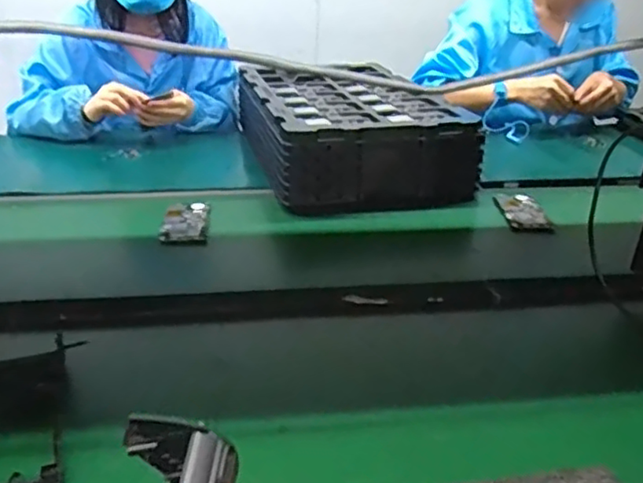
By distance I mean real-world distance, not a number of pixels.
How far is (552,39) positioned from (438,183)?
0.629 m

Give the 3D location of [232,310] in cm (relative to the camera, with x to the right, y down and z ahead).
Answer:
(-10.3, 8.0, 72.5)

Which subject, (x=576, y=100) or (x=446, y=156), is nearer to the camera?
(x=446, y=156)

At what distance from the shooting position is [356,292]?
2.510ft

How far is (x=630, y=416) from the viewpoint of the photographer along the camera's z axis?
0.606 metres

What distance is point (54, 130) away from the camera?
1190 millimetres

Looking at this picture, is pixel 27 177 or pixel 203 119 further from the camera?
pixel 203 119

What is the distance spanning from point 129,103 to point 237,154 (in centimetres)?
23.5

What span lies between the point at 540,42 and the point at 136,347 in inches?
45.49

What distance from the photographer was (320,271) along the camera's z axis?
1.018 metres

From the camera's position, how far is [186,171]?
3.952 ft

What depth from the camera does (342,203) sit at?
3.225ft

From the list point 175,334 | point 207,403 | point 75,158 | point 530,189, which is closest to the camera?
point 207,403

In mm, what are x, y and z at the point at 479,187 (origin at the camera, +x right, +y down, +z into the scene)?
(268, -91, 1059)

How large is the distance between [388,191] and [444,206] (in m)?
0.100

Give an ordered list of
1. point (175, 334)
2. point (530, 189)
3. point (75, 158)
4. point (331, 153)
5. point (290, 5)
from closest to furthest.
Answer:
point (175, 334) < point (331, 153) < point (530, 189) < point (75, 158) < point (290, 5)

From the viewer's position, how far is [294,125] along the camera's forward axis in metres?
0.949

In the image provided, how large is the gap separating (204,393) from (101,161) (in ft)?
2.228

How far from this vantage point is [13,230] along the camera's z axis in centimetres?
90.9

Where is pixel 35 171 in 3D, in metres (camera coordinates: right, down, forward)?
(-0.521, -0.127, 1.139)

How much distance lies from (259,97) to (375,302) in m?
0.521

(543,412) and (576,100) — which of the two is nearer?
(543,412)

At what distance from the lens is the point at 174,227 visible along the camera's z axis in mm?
899
